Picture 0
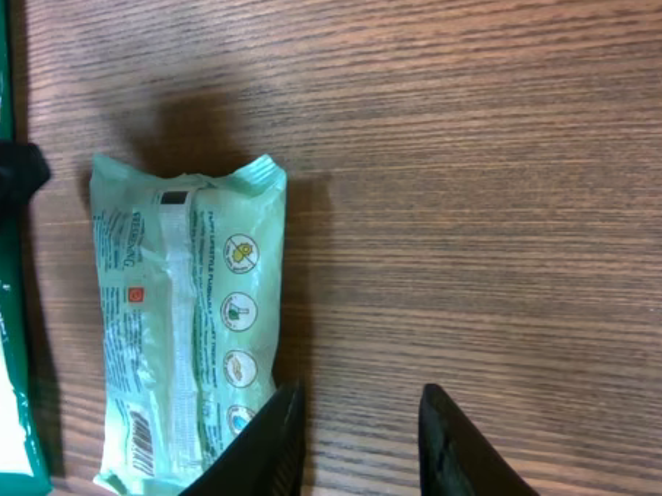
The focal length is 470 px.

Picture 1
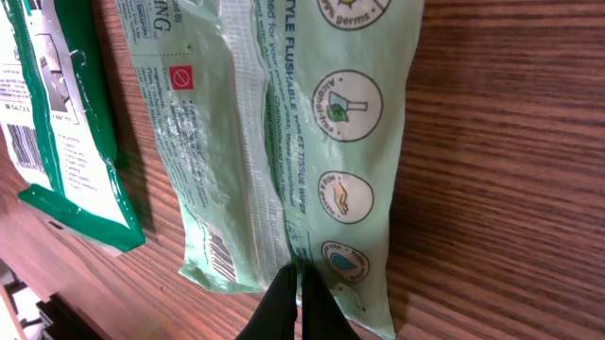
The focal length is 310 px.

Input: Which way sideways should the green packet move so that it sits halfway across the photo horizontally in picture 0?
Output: right
